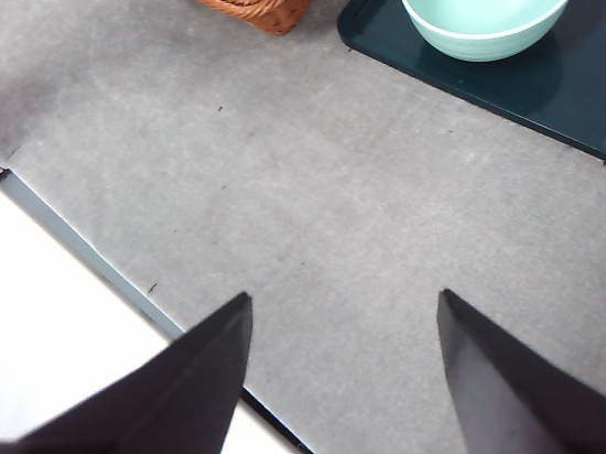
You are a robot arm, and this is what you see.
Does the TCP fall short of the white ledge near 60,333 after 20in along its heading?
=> No
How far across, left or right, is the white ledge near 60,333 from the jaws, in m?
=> Left 0.215m
